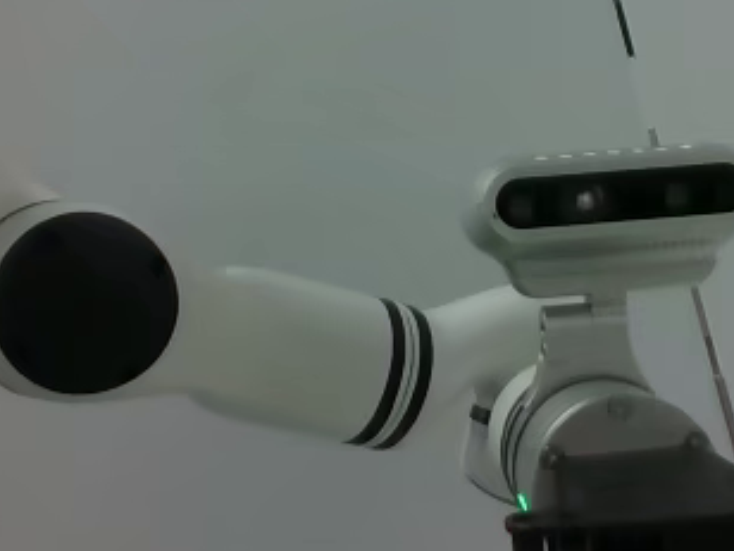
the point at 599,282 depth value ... 19 inches.
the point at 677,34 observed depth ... 28 inches.
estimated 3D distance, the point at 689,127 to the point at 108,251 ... 14 inches.
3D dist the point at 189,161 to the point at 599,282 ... 12 inches.
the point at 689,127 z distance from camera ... 28 inches.
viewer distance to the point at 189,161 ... 29 inches.
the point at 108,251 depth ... 18 inches.
